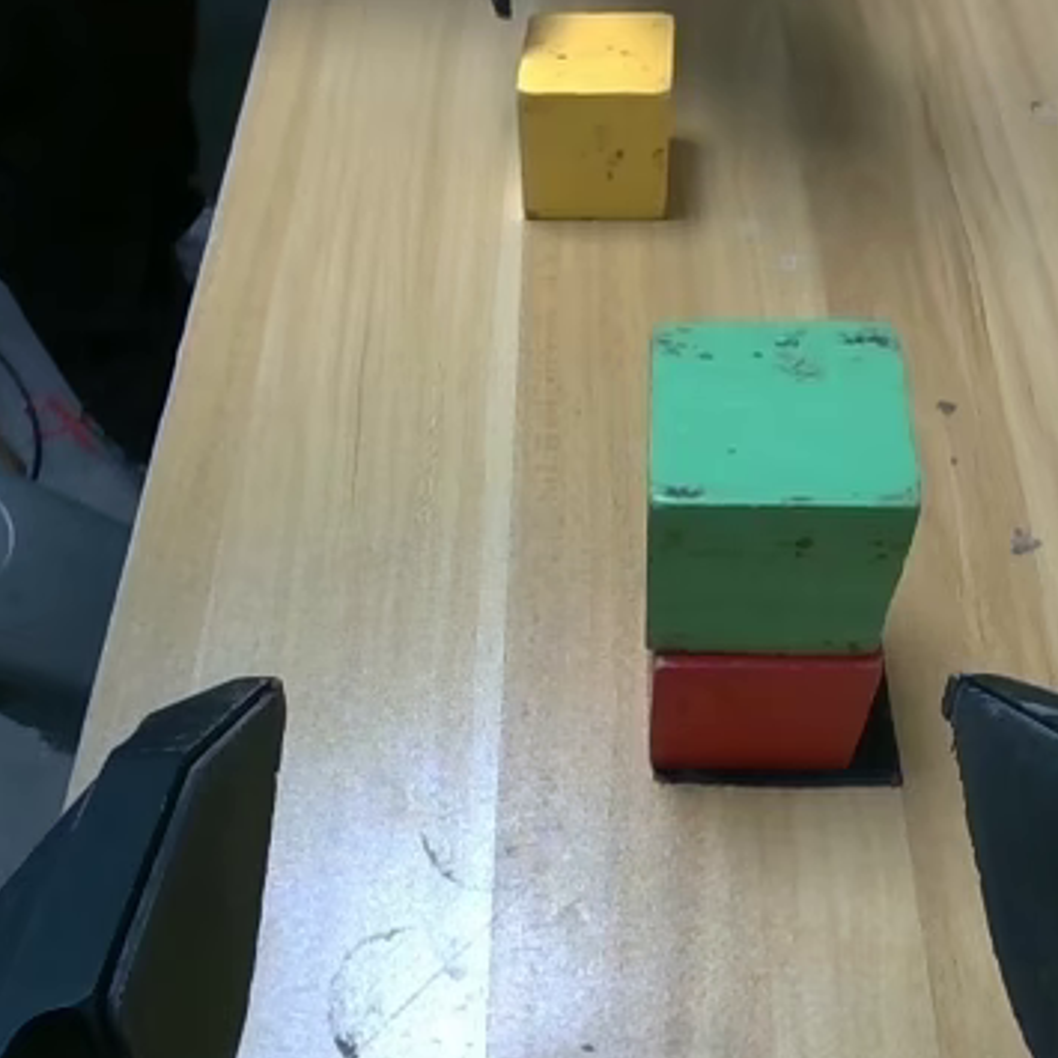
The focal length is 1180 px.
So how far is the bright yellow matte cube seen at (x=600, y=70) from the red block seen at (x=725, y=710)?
18.3 centimeters

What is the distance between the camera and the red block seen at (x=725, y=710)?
21.6 centimeters

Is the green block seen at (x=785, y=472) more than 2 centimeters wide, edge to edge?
yes

